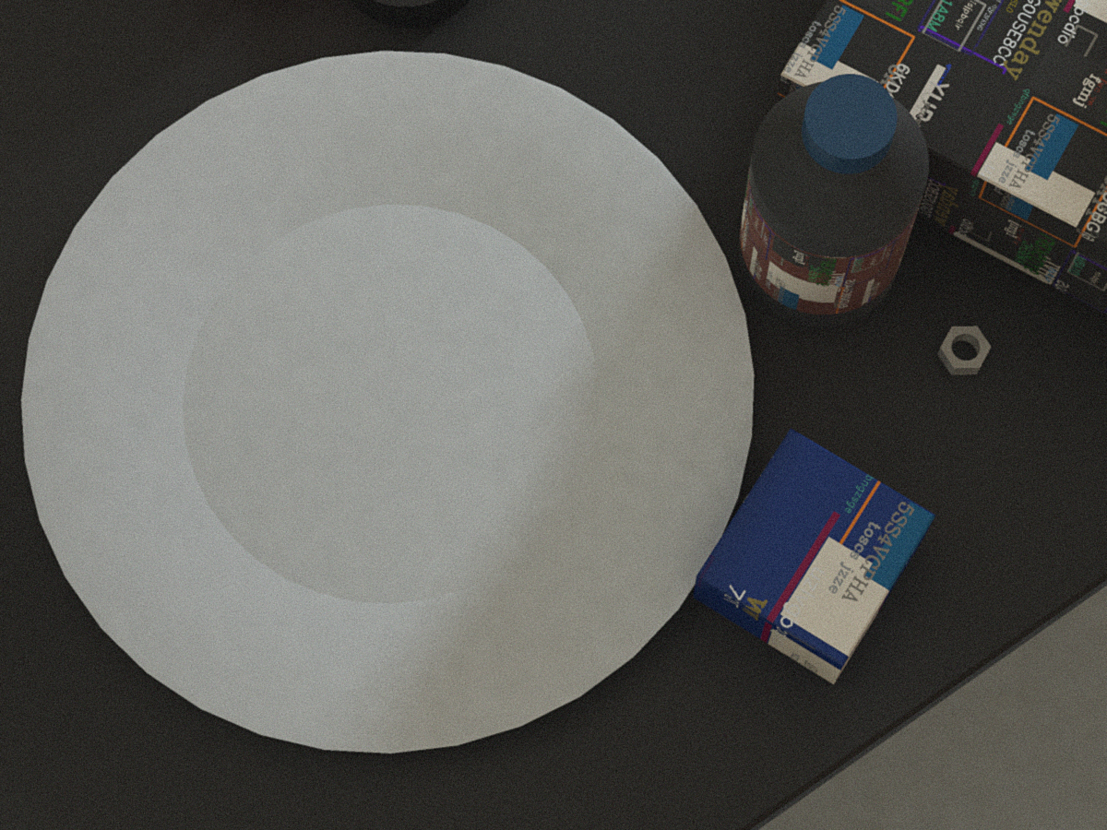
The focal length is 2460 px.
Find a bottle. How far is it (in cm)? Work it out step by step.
Location: (831, 200)
Opposite edges: (748, 172), (911, 227)
Apparent size = sqrt((911 - 748)^2 + (227 - 172)^2) = 172 px
Physical size: about 5.9 cm
Distance from the camera = focal length * physical size / apparent size = 2460 * 5.9 / 172 = 84.4 cm
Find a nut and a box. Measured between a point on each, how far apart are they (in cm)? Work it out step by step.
Nut: pixel (968, 337), depth: about 90.5 cm
Box: pixel (812, 555), depth: about 85.1 cm
Offset across the image: about 10.0 cm
Depth offset = 90.5 - 85.1 = 5.4 cm
Total distance = sqrt(offset across the image^2 + depth offset^2) = sqrt(10.0^2 + 5.4^2) = 11.4 cm
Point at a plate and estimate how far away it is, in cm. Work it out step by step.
Location: (387, 401)
Opposite edges: (24, 445), (751, 358)
Apparent size = sqrt((751 - 24)^2 + (445 - 358)^2) = 732 px
Physical size: about 26.4 cm
Distance from the camera = focal length * physical size / apparent size = 2460 * 26.4 / 732 = 88.7 cm
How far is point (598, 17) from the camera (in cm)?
95.0
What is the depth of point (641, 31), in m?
0.948
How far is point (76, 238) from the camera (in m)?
0.909
